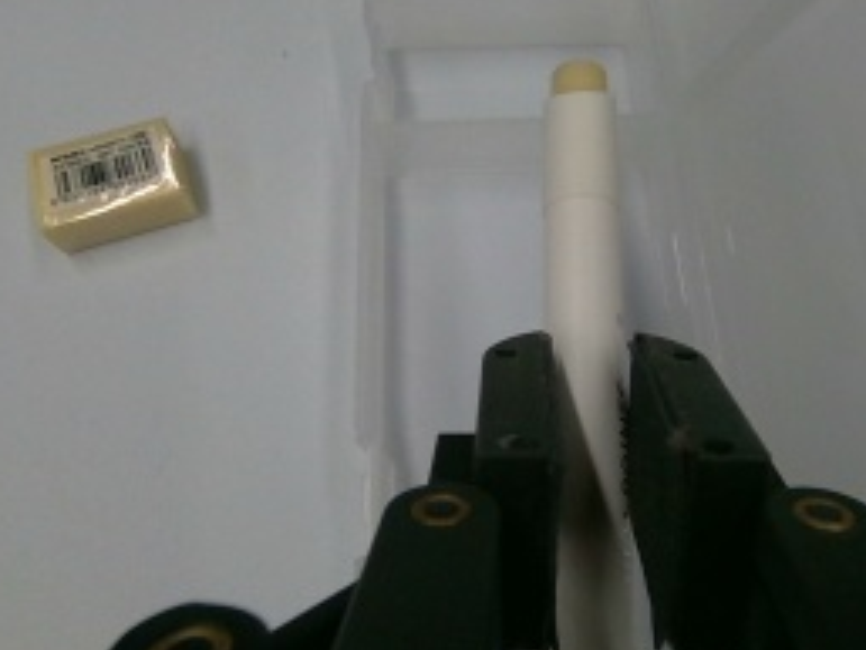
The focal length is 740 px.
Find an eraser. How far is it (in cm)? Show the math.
Pixel: (112, 183)
Opposite edges: (35, 206), (184, 165)
Size in pixels = √((184 - 35)² + (206 - 165)²) = 155 px
Real size ≈ 3.4 cm
Depth = focal length · real size / size in pixels = 740 · 3.4 / 155 = 16.2 cm
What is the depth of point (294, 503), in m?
0.155
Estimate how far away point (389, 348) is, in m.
0.168
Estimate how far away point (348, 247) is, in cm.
17.8
